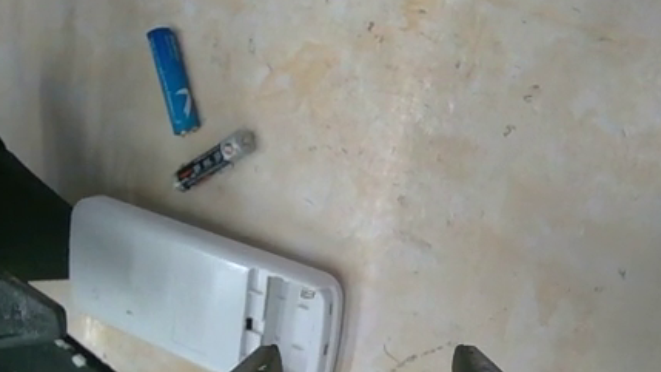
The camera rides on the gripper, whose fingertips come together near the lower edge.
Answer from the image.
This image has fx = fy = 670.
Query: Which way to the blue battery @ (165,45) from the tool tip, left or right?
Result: left
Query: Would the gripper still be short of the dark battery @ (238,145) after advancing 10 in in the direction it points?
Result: no
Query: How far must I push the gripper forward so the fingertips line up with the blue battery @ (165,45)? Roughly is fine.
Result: Around 6 in to go.
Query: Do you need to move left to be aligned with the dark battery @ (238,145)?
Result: yes
